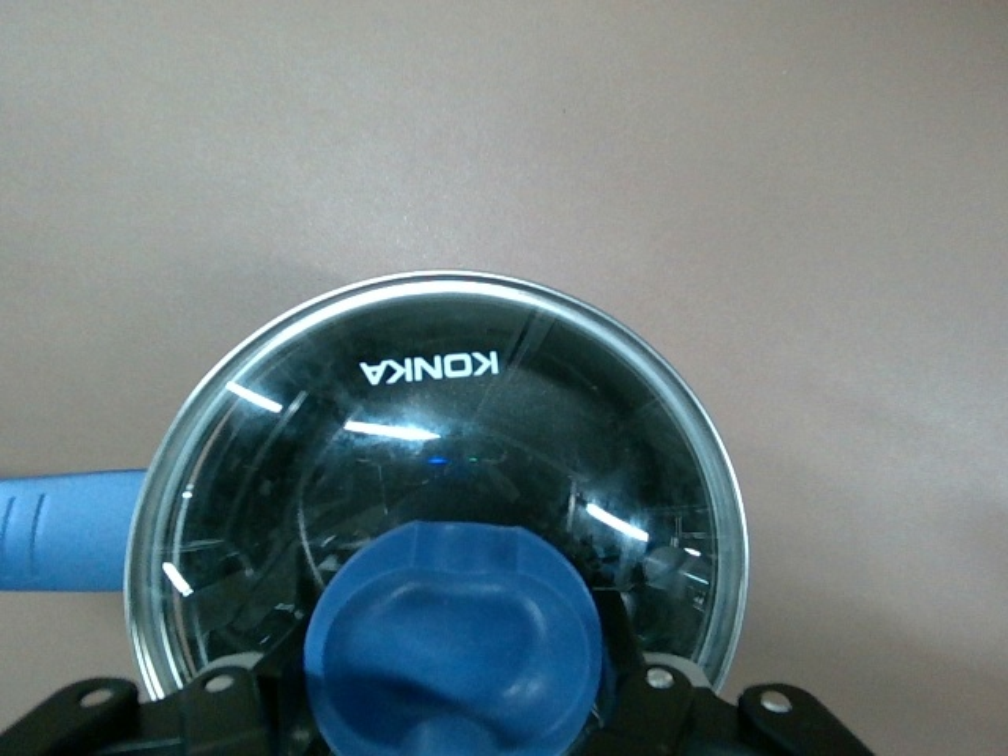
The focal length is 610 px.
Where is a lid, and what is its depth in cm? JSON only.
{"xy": [435, 397], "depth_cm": 17.1}
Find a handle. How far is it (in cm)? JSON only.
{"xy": [65, 523], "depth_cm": 19.7}
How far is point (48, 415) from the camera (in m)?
0.256
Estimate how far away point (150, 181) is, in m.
0.251
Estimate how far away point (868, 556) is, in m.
0.277
